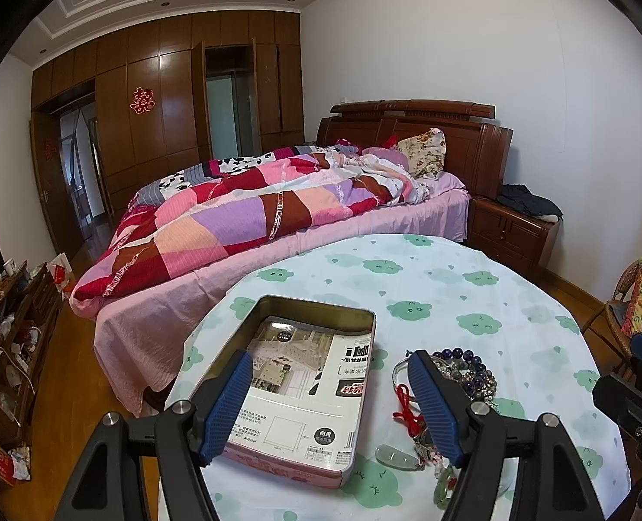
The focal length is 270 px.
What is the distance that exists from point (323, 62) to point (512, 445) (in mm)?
3578

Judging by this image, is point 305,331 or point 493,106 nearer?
point 305,331

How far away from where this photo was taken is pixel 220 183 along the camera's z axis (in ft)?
3.681

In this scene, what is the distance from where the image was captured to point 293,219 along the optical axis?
0.982 meters

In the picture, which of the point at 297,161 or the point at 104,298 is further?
the point at 297,161

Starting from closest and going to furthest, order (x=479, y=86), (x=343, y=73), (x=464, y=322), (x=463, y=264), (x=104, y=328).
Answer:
(x=464, y=322), (x=463, y=264), (x=104, y=328), (x=479, y=86), (x=343, y=73)

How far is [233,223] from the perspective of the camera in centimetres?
87.8

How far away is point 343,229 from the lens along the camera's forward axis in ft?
3.447

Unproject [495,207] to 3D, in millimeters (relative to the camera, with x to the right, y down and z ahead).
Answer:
(1000, -330, 1278)

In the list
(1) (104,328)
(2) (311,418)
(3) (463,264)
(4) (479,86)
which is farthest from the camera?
(4) (479,86)

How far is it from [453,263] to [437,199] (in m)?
1.024

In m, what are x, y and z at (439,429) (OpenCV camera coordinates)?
(0.040, 0.056, 0.070)

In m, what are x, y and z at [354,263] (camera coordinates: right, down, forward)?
(0.062, 0.005, 0.487)

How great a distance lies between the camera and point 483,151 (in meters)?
1.329

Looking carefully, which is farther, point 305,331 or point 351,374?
point 305,331

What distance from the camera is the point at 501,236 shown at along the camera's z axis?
4.179ft

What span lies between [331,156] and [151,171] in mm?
2261

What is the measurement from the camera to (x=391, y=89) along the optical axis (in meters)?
1.998

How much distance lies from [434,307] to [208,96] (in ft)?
13.544

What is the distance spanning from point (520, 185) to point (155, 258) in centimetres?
200.9

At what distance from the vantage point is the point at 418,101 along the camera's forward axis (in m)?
1.703

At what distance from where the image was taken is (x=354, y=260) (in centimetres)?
49.3

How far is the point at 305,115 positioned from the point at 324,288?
3520mm
